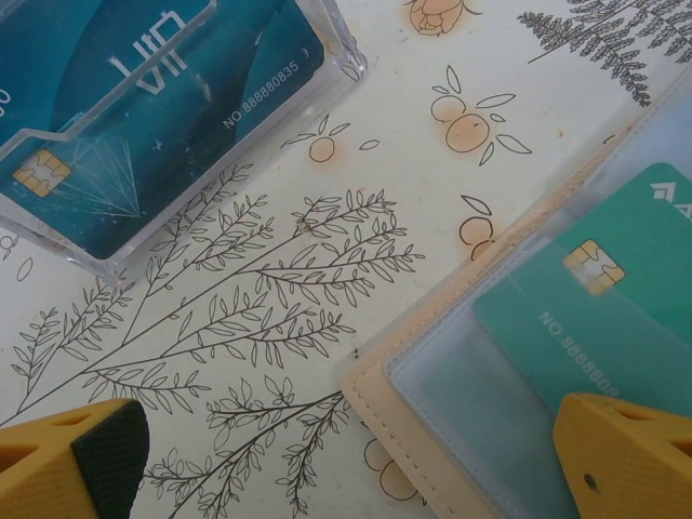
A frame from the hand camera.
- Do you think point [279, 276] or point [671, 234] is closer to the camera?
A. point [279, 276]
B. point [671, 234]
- B
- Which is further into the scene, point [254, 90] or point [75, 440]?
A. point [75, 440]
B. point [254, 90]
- B
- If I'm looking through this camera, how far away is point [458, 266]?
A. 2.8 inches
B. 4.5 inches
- B
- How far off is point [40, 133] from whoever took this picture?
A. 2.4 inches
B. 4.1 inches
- B
